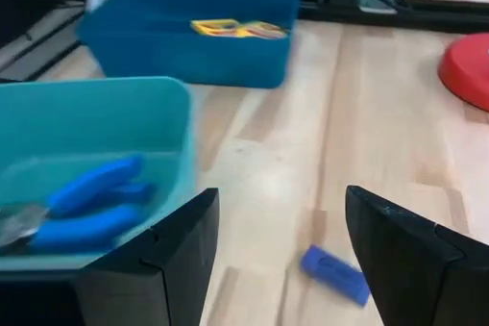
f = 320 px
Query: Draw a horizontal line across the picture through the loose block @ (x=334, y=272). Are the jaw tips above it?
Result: yes
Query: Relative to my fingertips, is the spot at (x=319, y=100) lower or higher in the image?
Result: higher
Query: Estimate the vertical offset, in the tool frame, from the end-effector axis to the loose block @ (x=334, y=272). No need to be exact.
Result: 10 cm down
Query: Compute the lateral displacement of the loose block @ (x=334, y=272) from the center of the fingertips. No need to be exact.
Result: 4 cm right
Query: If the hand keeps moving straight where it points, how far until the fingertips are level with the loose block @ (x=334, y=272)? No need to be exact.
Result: roughly 8 cm
